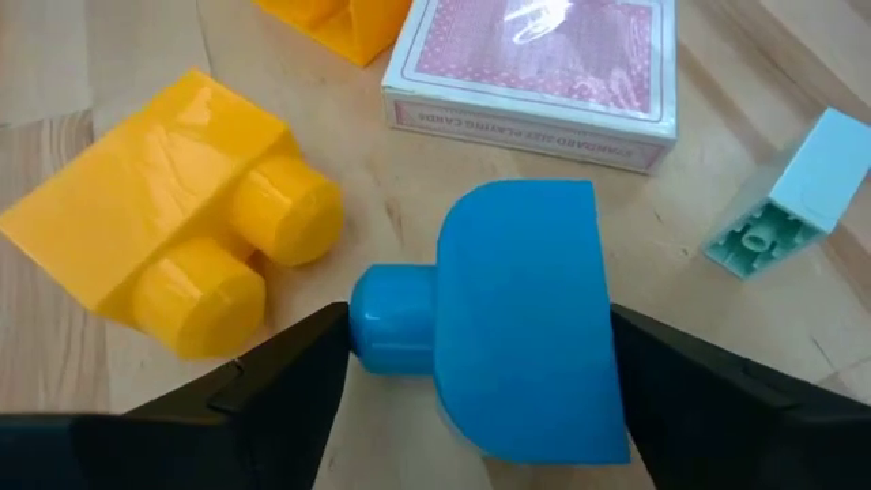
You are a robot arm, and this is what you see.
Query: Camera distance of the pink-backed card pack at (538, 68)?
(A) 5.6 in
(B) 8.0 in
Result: (A) 5.6 in
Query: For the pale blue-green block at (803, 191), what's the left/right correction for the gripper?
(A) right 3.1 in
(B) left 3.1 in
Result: (A) right 3.1 in
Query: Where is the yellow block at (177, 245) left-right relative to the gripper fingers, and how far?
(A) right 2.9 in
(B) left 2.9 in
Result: (B) left 2.9 in
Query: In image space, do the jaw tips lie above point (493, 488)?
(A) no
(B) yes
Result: (B) yes
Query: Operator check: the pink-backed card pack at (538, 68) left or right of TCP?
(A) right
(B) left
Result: (A) right
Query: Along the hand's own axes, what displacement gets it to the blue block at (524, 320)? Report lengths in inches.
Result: Right 0.3 in, up 0.4 in and back 0.6 in
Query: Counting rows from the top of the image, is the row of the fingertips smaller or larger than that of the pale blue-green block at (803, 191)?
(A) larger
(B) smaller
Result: (A) larger
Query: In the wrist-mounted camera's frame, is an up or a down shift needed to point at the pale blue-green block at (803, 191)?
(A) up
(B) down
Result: (A) up
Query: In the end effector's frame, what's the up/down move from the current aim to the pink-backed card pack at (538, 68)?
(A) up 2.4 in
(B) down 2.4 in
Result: (A) up 2.4 in
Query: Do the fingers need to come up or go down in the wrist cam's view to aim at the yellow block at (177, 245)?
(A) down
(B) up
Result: (B) up
